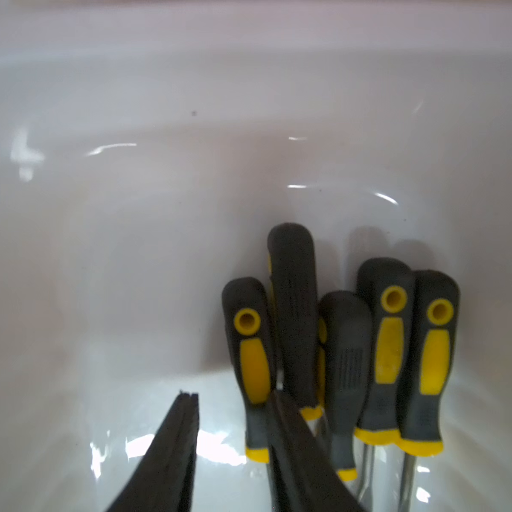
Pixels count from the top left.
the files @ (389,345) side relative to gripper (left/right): right
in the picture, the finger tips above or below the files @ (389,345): below
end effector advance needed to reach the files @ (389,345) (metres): 0.012
